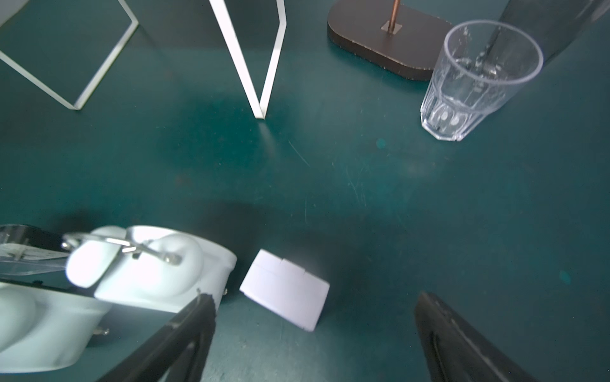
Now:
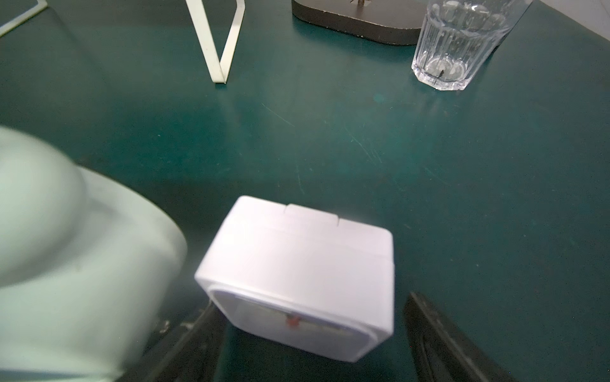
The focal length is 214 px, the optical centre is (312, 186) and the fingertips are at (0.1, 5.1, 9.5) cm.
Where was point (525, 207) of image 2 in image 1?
[462, 260]
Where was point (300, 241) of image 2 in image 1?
[285, 282]
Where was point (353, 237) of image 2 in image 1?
[309, 284]
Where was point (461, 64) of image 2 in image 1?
[458, 122]
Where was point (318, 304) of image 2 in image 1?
[287, 313]
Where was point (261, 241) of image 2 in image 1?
[268, 278]
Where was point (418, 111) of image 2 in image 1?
[410, 160]
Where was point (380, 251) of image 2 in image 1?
[320, 294]
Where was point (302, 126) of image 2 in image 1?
[315, 166]
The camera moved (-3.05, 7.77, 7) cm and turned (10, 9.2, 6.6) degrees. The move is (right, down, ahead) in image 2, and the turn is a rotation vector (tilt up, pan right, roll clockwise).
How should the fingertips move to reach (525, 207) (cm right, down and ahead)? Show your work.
In image 1: (462, 260)
Lens distortion: small
Without the rotation = (462, 260) rotated by (-10, -9.2, -6.6) degrees = (433, 279)
Parallax in x = 433 - 525 = -92 px
Pixels from centre = 433 - 312 = 121 px
Depth = (focal length × move right - pixels from centre × move ahead) / parallax = (214 × (-3.05) - 121 × 7) / (-92) = (-652.7 - 847) / (-92) = -1499.7 / (-92) = 16.3 cm
Right of the camera = (x - centre x) × depth / focal length = (525 - 312) × 16.3 / 214 = 16.2 cm
Down from the camera = (y - centre y) × depth / focal length = (207 - 186) × 16.3 / 214 = 1.6 cm
Offset = (right, down, depth) - fingertips = (16.2, 1.6, 16.3) - (0.1, 5.1, 9.5) = (16.1, -3.5, 6.8) cm
Between the fingers? no
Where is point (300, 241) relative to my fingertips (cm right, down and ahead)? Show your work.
In image 1: (285, 282)
Lens distortion: small, but non-square pixels can throw off triangulation
Depth ≈ 7.6 cm
Right of the camera ≈ -0.4 cm
Down from the camera ≈ 1.8 cm
Offset = (right, down, depth) - fingertips = (-0.4, 1.8, 7.6) - (0.1, 5.1, 9.5) = (-0.5, -3.3, -1.9) cm
Between the fingers? no
